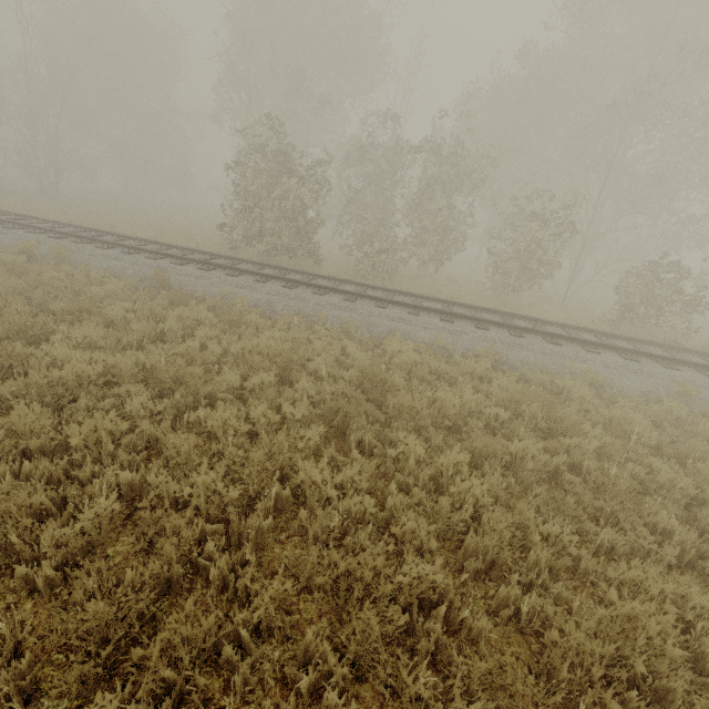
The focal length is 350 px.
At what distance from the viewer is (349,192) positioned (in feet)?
63.1

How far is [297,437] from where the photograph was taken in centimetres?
502

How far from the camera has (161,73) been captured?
32.9 m

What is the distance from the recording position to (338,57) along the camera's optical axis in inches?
952

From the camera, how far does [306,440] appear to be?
15.9 ft

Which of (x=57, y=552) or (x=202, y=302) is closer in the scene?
(x=57, y=552)

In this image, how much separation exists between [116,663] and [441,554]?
10.2ft

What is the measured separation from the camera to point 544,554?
3.79 metres

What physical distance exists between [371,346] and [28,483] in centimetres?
678

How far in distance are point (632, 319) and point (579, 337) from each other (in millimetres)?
6160

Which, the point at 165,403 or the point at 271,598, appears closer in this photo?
the point at 271,598

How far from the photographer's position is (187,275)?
36.7 feet

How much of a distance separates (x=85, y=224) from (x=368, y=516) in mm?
20447

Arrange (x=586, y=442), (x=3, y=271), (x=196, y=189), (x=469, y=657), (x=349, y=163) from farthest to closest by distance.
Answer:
(x=196, y=189), (x=349, y=163), (x=3, y=271), (x=586, y=442), (x=469, y=657)

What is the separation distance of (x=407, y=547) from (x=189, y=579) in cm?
214

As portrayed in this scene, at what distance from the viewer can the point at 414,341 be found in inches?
362

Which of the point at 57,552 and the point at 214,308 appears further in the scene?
the point at 214,308

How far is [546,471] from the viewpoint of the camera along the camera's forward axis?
17.5ft

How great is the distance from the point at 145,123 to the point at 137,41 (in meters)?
6.75

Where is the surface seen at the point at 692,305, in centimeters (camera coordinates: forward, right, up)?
(1321, 1261, 184)

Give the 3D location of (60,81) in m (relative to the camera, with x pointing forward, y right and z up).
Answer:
(22.81, -18.93, 17.57)

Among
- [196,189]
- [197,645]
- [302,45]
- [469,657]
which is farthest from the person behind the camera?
[196,189]
